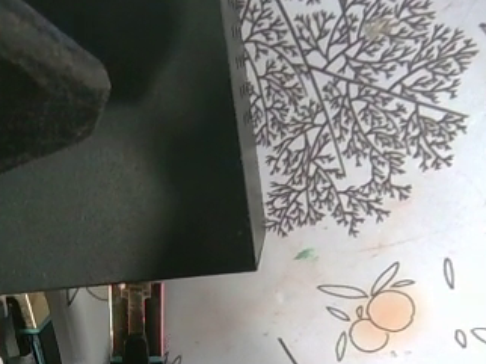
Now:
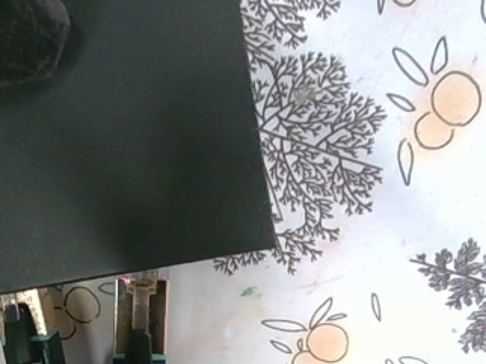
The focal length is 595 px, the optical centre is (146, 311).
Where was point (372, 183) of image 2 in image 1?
[453, 133]
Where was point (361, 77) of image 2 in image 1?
[449, 4]
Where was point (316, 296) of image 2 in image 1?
[380, 260]
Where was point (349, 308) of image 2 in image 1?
[417, 274]
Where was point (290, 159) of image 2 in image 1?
[357, 106]
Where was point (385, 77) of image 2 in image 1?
[480, 3]
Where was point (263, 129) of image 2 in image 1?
[326, 70]
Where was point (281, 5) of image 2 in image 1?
out of view
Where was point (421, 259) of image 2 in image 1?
out of view
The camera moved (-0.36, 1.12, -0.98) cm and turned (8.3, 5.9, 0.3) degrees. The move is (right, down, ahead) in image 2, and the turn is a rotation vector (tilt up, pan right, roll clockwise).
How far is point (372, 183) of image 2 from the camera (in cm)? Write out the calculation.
Match in image 1: (453, 133)
Lens distortion: small
Corrected for the turn = (453, 133) rotated by (-8.3, -5.9, -0.3) degrees = (370, 228)
Shift in y = 228 − 183 = 45 px
Pixels from centre = 228 − 311 = -83 px
Depth = (focal length × move down − pixels from centre × move ahead) ÷ shift = (595 × 1.12 − (-83) × (-0.98)) ÷ 45 = (666.4 − 81.34) ÷ 45 = 585.06 ÷ 45 = 13.0 cm
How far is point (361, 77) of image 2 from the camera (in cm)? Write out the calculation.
Match in image 1: (449, 4)
Lens distortion: small
Corrected for the turn = (449, 4) rotated by (-8.3, -5.9, -0.3) degrees = (359, 115)
Shift in y = 115 − 77 = 38 px
Pixels from centre = 115 − 311 = -196 px
Depth = (focal length × move down − pixels from centre × move ahead) ÷ shift = (595 × 1.12 − (-196) × (-0.98)) ÷ 38 = (666.4 − 192.08) ÷ 38 = 474.32 ÷ 38 = 12.5 cm
